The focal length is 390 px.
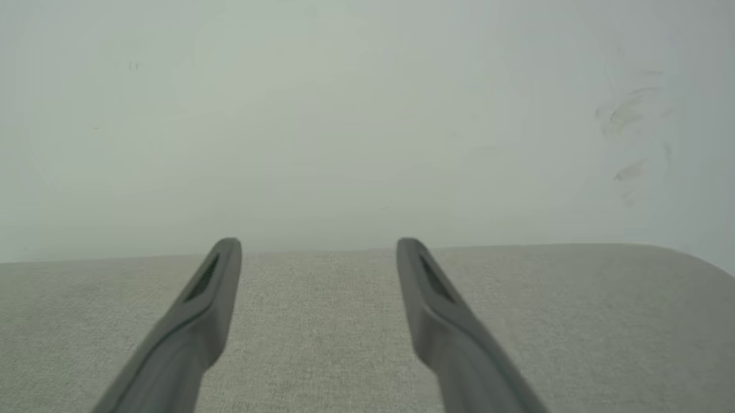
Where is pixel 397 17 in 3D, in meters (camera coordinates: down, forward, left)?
(-0.265, 0.567, -0.040)

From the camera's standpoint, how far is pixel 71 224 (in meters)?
0.697

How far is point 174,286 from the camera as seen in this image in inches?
16.04

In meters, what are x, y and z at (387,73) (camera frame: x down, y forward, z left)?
(-0.196, 0.593, -0.027)

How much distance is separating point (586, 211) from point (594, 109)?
15.9 centimetres

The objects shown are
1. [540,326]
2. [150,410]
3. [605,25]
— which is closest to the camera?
[150,410]

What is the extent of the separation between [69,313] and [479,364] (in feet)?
1.479

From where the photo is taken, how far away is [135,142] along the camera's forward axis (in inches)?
24.95

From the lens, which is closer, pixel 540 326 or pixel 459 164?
pixel 540 326

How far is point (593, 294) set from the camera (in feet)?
1.248

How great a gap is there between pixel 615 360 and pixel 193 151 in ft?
2.042

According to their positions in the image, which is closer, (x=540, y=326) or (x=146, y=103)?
(x=540, y=326)

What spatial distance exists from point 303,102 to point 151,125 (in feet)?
0.874

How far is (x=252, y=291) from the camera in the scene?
0.394m

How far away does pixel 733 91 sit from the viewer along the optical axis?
23.32 inches

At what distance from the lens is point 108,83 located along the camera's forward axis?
601 millimetres

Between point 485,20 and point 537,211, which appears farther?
point 537,211

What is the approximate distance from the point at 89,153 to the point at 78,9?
0.234m

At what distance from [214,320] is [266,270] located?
376 millimetres

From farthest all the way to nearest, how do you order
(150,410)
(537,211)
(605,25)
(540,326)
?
(537,211)
(605,25)
(540,326)
(150,410)

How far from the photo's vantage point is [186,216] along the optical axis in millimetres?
681

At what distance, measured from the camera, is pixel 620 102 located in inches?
23.66

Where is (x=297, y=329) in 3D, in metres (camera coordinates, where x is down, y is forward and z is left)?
(0.109, 0.334, 0.062)
